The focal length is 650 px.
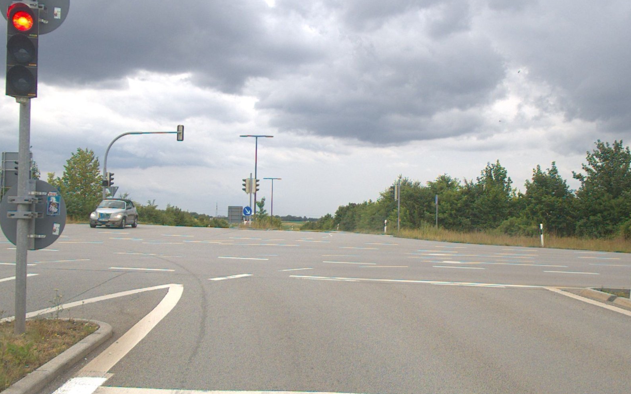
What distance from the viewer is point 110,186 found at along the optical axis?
4350cm

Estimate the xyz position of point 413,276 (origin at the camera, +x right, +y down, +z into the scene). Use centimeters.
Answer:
(226, 174, 1485)

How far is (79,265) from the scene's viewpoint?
1465 centimetres

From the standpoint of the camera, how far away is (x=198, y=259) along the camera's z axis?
17123 millimetres

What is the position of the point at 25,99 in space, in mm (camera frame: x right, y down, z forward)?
(-3002, -964, 6628)

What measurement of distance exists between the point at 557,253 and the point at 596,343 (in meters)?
18.8

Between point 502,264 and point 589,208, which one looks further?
point 589,208

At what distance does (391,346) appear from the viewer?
7.26m

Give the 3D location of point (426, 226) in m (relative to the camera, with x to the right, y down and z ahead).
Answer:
(6.72, 1.70, 39.25)

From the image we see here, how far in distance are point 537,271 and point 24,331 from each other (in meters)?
13.8

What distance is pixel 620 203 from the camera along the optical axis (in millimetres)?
41110

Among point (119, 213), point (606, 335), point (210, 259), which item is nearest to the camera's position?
point (606, 335)

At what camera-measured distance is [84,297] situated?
9.96 meters

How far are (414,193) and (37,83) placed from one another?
44.0 meters

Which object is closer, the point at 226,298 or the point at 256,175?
the point at 226,298

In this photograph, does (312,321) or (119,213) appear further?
(119,213)

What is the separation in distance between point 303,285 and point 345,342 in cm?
514

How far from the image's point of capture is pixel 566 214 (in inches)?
1717

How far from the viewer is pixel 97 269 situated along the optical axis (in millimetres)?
13872

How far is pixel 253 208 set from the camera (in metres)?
41.0

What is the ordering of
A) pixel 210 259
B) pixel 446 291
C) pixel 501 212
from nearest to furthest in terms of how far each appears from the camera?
pixel 446 291
pixel 210 259
pixel 501 212

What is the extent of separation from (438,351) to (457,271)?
9493mm

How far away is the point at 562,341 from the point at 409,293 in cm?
444
